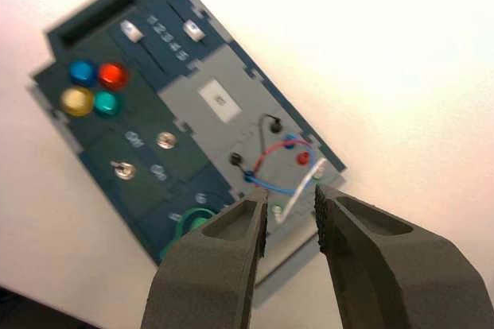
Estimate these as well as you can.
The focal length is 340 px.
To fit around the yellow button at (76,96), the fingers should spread 33 mm.
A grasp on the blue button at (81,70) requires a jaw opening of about 28 mm.
